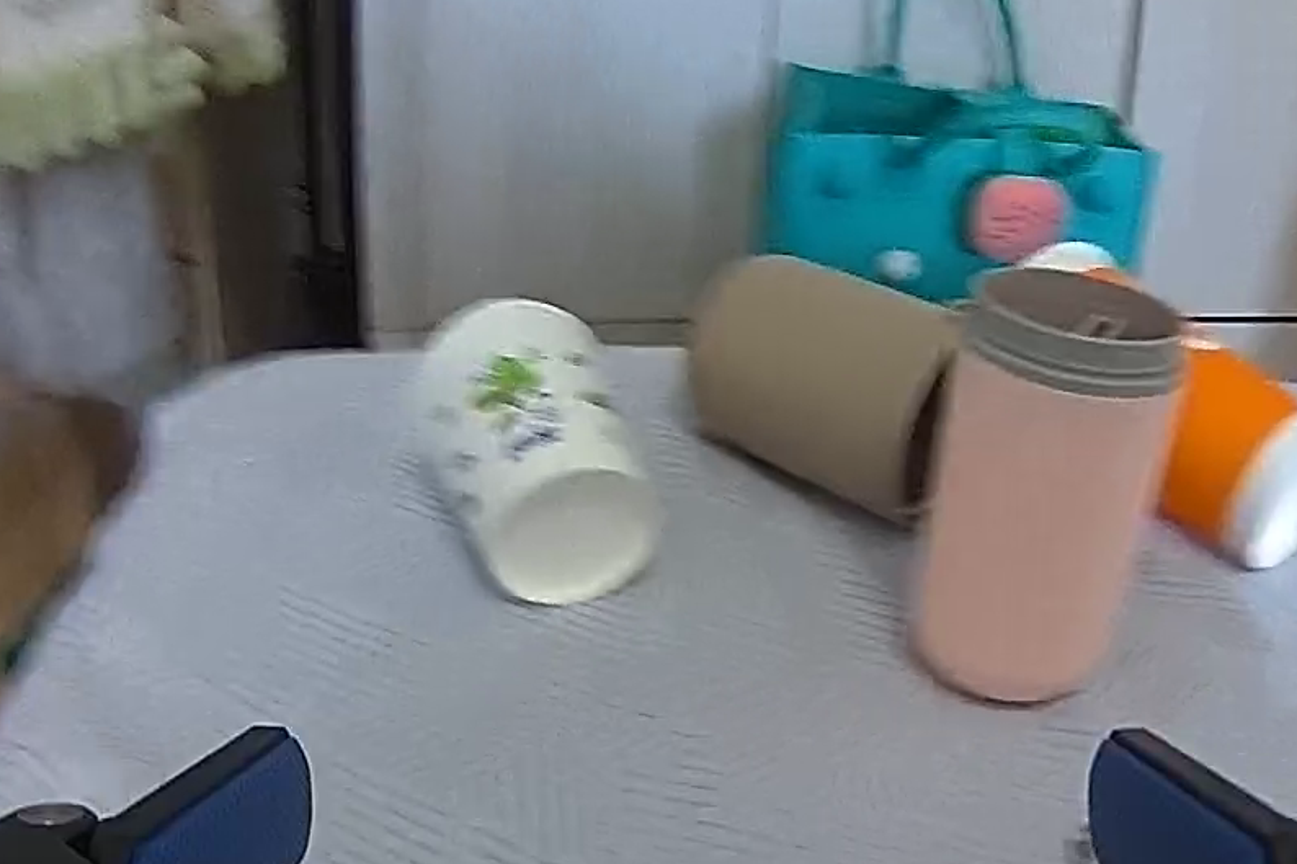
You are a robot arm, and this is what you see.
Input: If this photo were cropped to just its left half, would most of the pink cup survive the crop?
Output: No
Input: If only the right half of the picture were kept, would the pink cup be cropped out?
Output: No
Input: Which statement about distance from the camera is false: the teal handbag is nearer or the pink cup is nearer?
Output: The teal handbag is nearer
